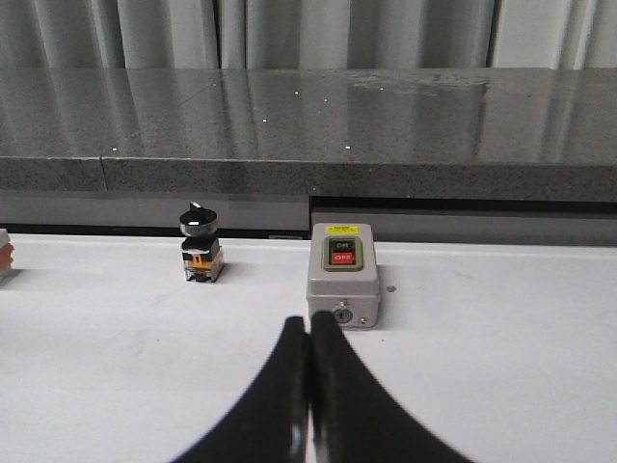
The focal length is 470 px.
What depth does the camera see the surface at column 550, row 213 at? 50.4 centimeters
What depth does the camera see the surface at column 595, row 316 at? 40.7 centimeters
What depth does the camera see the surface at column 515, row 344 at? 37.6 centimeters
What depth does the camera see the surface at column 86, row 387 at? 34.4 centimeters
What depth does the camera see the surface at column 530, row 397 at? 32.9 centimeters
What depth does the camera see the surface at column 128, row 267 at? 49.1 centimeters
